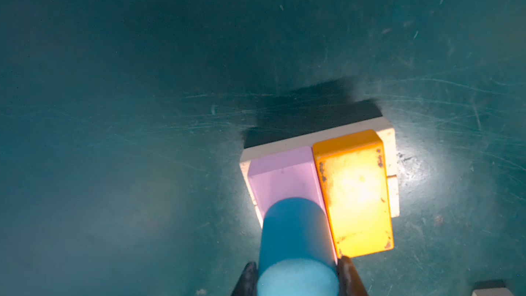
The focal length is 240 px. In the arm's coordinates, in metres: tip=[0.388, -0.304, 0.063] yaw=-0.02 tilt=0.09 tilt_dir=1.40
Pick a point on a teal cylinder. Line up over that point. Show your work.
Teal cylinder: pixel (297, 281)
Going straight down, the gripper lands at: (292, 267)
Offset right in the picture ≈ 0.001 m
Offset up in the picture ≈ 0.003 m
Picture right, in the arm's axes = (cos(yaw), sin(yaw)) = (cos(-0.02), sin(-0.02)) = (1.000, -0.020)
Picture up, in the arm's axes = (-sin(yaw), cos(yaw)) = (0.020, 1.000)
Move = offset right × picture right + offset up × picture up = 0.001 × (1.000, -0.020) + 0.003 × (0.020, 1.000) = (0.001, 0.003) m
Goal = tip + move = (0.388, -0.304) + (0.001, 0.003) = (0.389, -0.301) m
Distance to move = √(0.001² + 0.003²) = 0.003 m
Already lined up (within 0.02 m)? 0.003 < 0.02, so yes
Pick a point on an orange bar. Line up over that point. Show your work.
Orange bar: pixel (348, 158)
Going straight down, the gripper lands at: (292, 267)
Offset right in the picture ≈ 0.024 m
Offset up in the picture ≈ 0.030 m
Picture right, in the arm's axes = (cos(yaw), sin(yaw)) = (cos(-0.02), sin(-0.02)) = (1.000, -0.020)
Picture up, in the arm's axes = (-sin(yaw), cos(yaw)) = (0.020, 1.000)
Move = offset right × picture right + offset up × picture up = 0.024 × (1.000, -0.020) + 0.030 × (0.020, 1.000) = (0.025, 0.030) m
Goal = tip + move = (0.388, -0.304) + (0.025, 0.030) = (0.413, -0.274) m
Distance to move = √(0.025² + 0.030²) = 0.039 m
Already lined up (within 0.02 m)? 0.039 ≥ 0.02, so no
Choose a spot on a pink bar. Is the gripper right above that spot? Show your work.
Pink bar: pixel (283, 176)
Going straight down, the gripper lands at: (292, 267)
Offset right in the picture ≈ -0.004 m
Offset up in the picture ≈ 0.022 m
Picture right, in the arm's axes = (cos(yaw), sin(yaw)) = (cos(-0.02), sin(-0.02)) = (1.000, -0.020)
Picture up, in the arm's axes = (-sin(yaw), cos(yaw)) = (0.020, 1.000)
Move = offset right × picture right + offset up × picture up = -0.004 × (1.000, -0.020) + 0.022 × (0.020, 1.000) = (-0.004, 0.022) m
Goal = tip + move = (0.388, -0.304) + (-0.004, 0.022) = (0.384, -0.282) m
Distance to move = √((-0.004)² + 0.022²) = 0.022 m
Lined up (within 0.02 m)? 0.022 ≥ 0.02, so no
